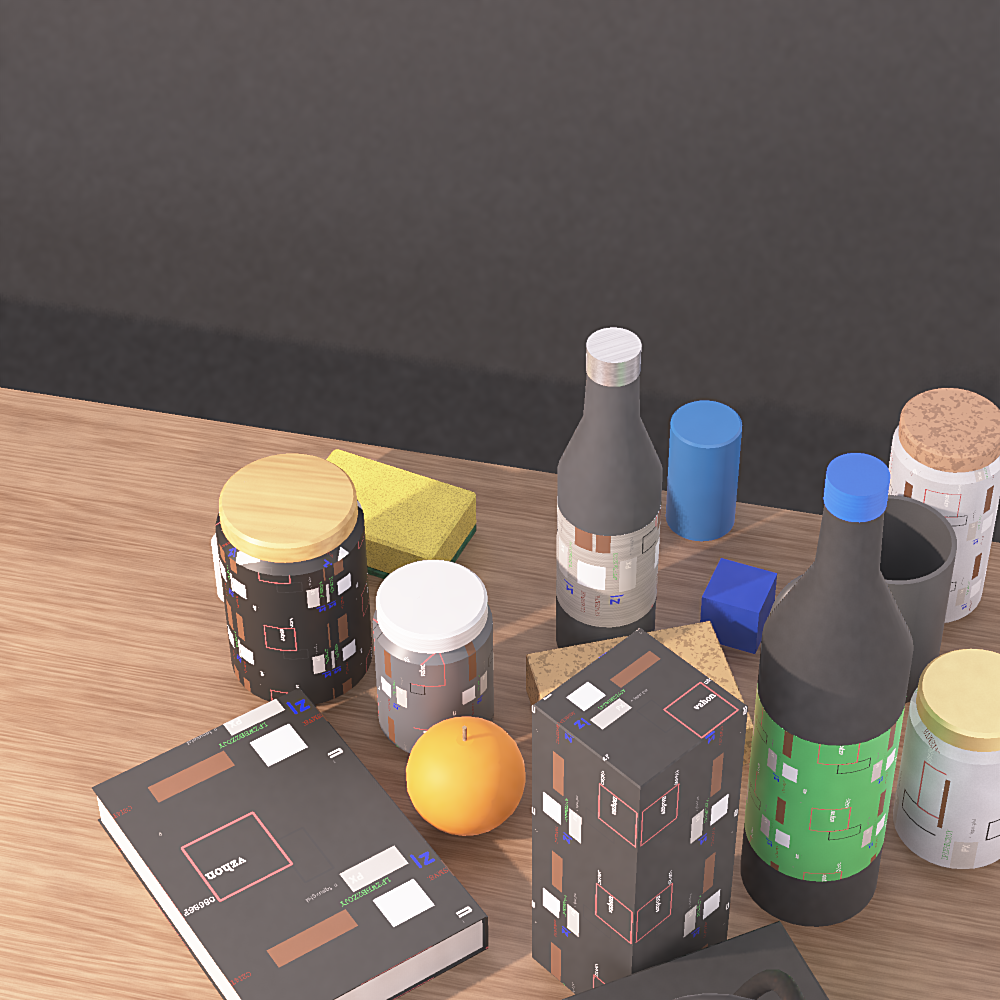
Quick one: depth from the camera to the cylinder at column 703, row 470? 1.52m
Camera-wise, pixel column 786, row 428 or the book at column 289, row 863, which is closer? The book at column 289, row 863
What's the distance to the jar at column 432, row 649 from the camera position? 1.37m
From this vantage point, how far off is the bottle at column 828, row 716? 1.23m
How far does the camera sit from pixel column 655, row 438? 2.01m
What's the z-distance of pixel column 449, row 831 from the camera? 1.37m
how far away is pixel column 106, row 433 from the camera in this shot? 1.64m
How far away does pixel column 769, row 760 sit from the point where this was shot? 1.28m
